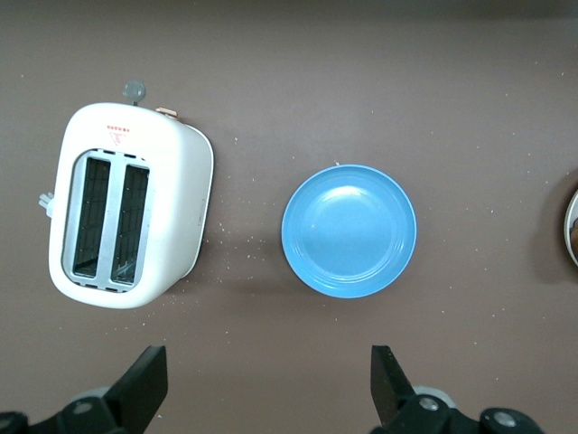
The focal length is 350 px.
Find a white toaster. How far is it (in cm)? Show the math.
Location: (127, 203)
Endpoints: (106, 307), (139, 107)
Apparent size = sqrt((139 - 106)**2 + (307 - 107)**2) = 203 px
True size ~ 21.6 cm
Distance = focal length * true size / apparent size = 350 * 21.6 / 203 = 37.2 cm
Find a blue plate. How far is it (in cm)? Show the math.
Location: (349, 228)
Endpoints: (282, 231), (415, 231)
Apparent size = 415 - 282 = 133 px
True size ~ 19.8 cm
Distance = focal length * true size / apparent size = 350 * 19.8 / 133 = 52.1 cm
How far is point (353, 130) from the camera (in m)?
0.522
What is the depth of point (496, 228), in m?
0.545
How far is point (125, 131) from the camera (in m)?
0.357
